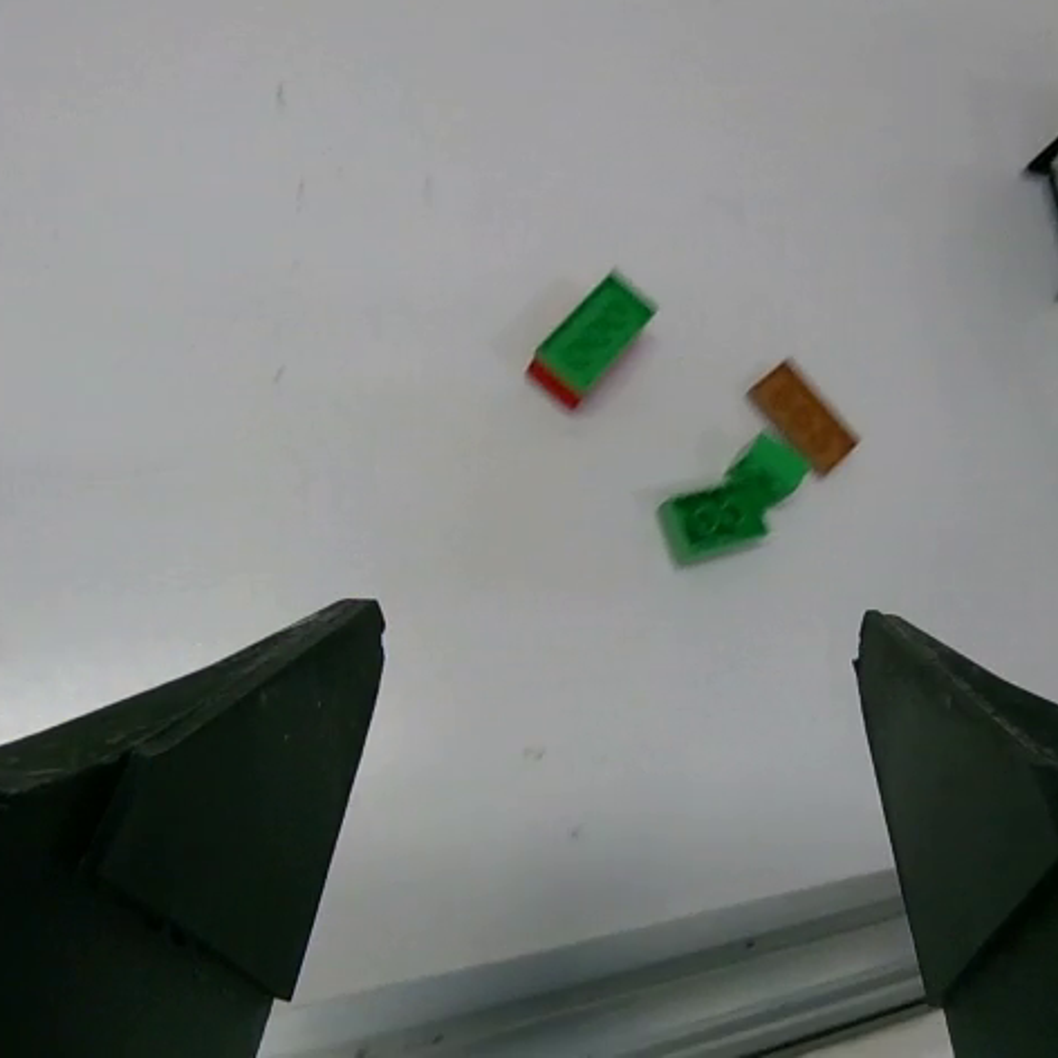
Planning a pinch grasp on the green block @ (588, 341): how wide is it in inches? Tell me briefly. 1.2 inches, roughly.
